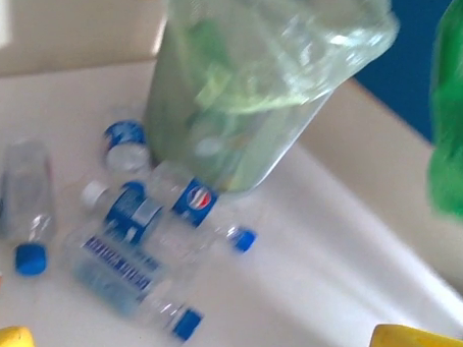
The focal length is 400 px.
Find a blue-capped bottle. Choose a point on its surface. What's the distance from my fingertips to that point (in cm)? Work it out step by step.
Where the fingertips would meet: at (202, 346), depth ≈ 9.4 cm
Blue-capped bottle: at (28, 193), depth ≈ 43.0 cm
Ahead = object depth − fingertip depth = 43.0 − 9.4 = 33.6 cm
Right of the fingertips ≈ -18.2 cm
Down from the fingertips ≈ -3.9 cm
Straight-line distance = √(ahead² + right² + down²) = √(33.6² + (-18.2)² + (-3.9)²) = 38.4 cm
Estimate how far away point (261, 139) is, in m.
0.503
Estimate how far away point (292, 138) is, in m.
0.533
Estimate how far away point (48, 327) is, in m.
0.393
